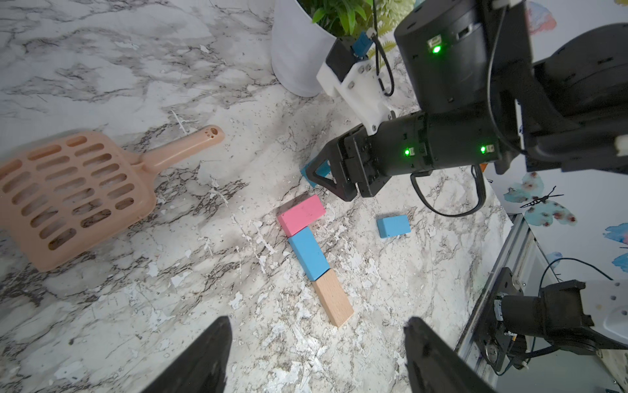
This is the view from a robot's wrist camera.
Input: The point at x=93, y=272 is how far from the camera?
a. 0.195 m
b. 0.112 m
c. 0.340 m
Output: a.
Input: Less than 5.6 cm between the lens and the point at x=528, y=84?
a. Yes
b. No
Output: b.
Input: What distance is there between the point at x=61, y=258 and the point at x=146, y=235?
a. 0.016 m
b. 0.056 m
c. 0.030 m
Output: b.
